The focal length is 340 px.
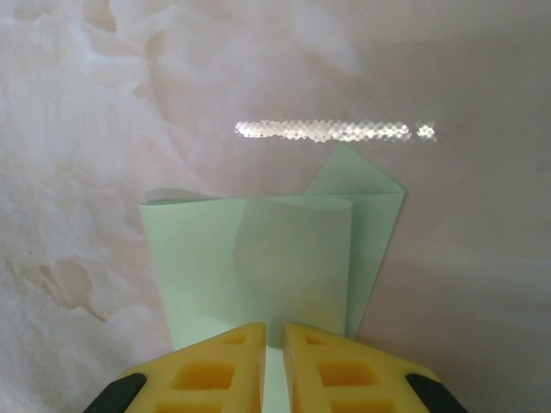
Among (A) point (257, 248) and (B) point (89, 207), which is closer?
(A) point (257, 248)

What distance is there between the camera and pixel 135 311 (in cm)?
12.7

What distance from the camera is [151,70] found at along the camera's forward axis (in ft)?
0.303

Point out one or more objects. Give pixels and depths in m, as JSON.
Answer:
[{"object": "paper", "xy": [258, 258], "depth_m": 0.092}]

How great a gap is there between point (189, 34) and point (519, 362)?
10.4cm

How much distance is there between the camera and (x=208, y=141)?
9.0 centimetres

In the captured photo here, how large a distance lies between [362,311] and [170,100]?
75 millimetres

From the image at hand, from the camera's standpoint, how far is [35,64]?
11.6 cm

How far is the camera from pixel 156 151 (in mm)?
100

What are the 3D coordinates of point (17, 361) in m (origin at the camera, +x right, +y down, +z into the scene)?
(-0.157, 0.092, 0.204)

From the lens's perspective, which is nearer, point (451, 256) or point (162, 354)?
point (451, 256)

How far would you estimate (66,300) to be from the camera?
0.152 metres

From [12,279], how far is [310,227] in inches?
6.90

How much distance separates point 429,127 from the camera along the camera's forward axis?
0.211ft

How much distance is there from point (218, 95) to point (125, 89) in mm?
34

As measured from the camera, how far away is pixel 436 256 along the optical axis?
70mm

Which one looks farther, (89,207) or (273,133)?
(89,207)

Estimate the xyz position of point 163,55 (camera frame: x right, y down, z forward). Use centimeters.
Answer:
(-3.0, -4.1, 8.9)
